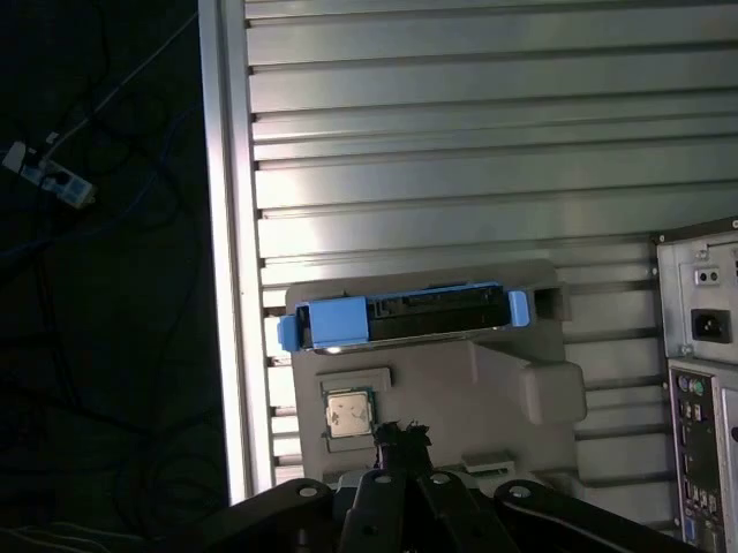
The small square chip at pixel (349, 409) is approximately 0.034 m in width.
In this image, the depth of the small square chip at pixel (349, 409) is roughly 0.344 m.
